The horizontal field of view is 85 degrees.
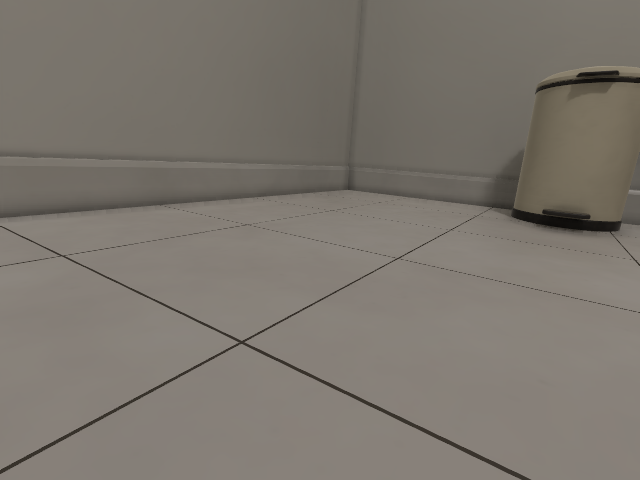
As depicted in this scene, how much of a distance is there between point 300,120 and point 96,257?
0.92 m

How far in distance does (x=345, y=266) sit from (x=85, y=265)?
297mm

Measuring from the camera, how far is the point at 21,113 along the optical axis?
58.4cm

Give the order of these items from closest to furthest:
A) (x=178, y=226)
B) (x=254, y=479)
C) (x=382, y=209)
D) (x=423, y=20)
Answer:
1. (x=254, y=479)
2. (x=178, y=226)
3. (x=382, y=209)
4. (x=423, y=20)

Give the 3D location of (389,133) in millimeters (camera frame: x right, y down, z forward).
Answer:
(280, -429, 1395)

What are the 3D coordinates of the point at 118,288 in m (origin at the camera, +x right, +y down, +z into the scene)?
(-0.191, 0.046, 0.328)

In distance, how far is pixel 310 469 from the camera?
0.15 meters

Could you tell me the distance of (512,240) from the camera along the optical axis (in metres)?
0.67

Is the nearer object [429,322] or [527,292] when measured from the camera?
[429,322]

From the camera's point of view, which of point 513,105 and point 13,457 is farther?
point 513,105

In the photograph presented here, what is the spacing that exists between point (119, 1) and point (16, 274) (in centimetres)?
60.4

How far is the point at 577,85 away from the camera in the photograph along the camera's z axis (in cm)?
80.6

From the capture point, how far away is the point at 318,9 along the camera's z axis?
1165 mm

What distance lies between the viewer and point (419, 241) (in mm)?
610

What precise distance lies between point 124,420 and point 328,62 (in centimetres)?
132.6

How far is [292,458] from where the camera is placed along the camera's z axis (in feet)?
0.51

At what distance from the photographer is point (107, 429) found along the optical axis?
0.544 feet

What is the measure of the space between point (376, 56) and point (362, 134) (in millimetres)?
300

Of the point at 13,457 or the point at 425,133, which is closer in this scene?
the point at 13,457

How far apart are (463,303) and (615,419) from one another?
158 millimetres

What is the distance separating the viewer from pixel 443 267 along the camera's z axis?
46.5 cm

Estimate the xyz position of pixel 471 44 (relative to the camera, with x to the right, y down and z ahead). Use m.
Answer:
(0.518, -0.669, 1.185)

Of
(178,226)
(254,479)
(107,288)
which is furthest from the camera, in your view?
(178,226)
